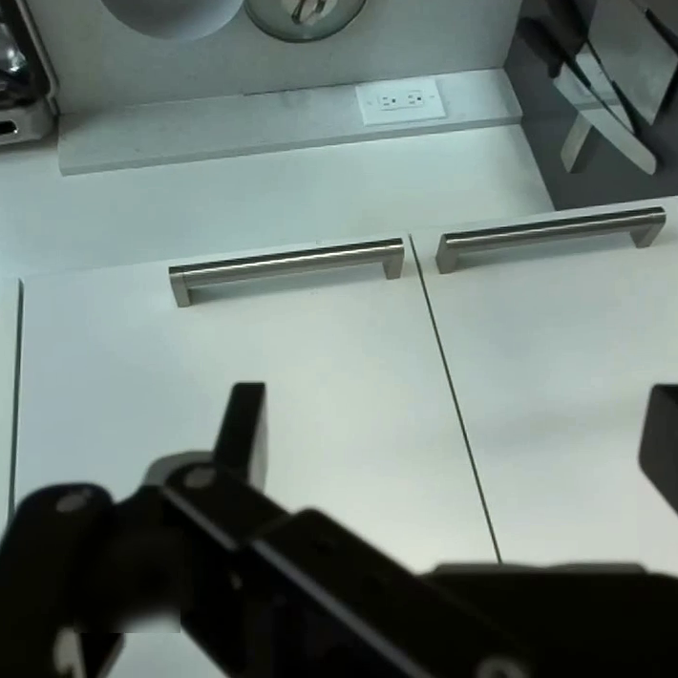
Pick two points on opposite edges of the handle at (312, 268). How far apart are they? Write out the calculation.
Actual span ≈ 17.7 cm
Edges: (172, 287), (403, 256)
Apparent span = √((403 - 172)² + (287 - 256)²) = 233 px
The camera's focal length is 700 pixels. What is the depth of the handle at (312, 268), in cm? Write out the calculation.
Distance = focal length × actual span / apparent span = 700 × 17.7 / 233 = 53.2 cm
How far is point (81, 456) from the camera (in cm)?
47.7
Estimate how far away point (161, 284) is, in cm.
55.0
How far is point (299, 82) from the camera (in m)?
1.052
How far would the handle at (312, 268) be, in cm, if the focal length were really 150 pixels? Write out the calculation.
Distance = focal length × actual span / apparent span = 150 × 17.7 / 233 = 11.4 cm
